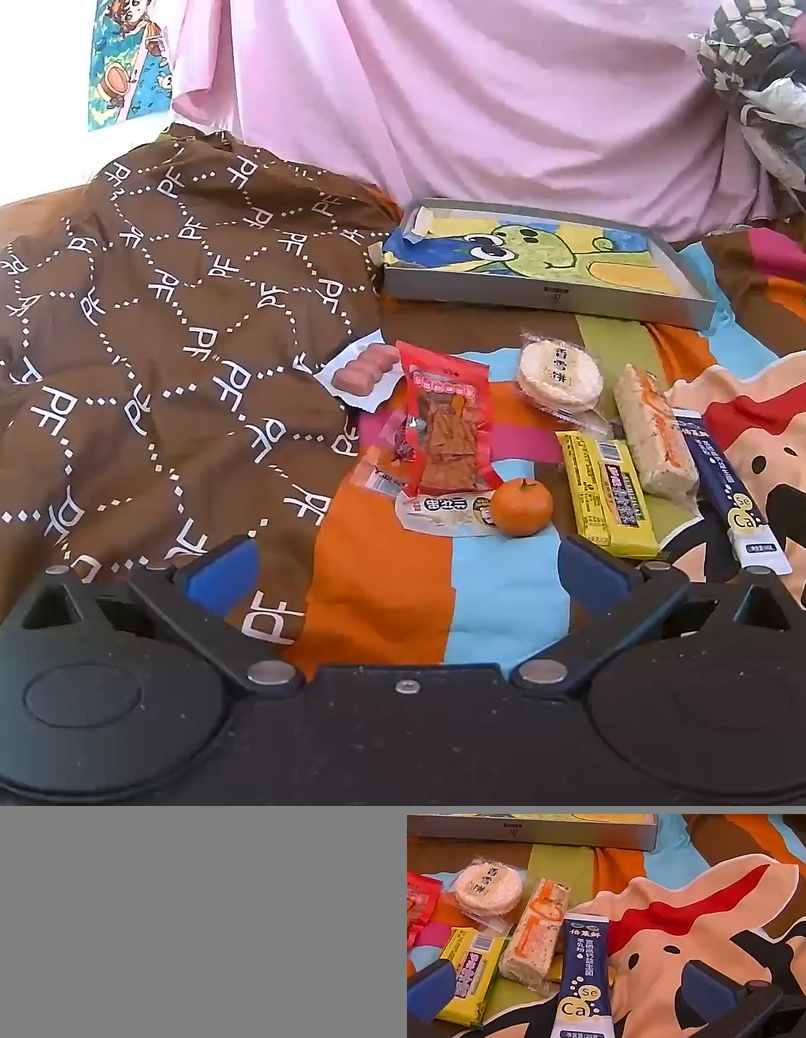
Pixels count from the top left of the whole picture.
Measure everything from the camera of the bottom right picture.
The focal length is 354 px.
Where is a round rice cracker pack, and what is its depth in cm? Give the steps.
Position in the image: (488, 891)
Opposite edges: (452, 887), (522, 891)
Size in the image = sqrt((522 - 452)^2 + (891 - 887)^2) = 70 px
Actual size ≈ 7.4 cm
Depth = focal length * actual size / size in the image = 354 * 7.4 / 70 = 37.4 cm
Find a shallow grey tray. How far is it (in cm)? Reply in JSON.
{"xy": [528, 830], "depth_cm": 44.0}
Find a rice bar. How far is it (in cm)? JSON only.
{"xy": [539, 942], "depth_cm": 28.4}
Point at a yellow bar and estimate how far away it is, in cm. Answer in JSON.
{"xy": [471, 978], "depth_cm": 25.7}
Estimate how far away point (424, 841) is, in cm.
48.4
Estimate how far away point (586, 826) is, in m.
0.427
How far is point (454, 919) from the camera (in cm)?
36.0
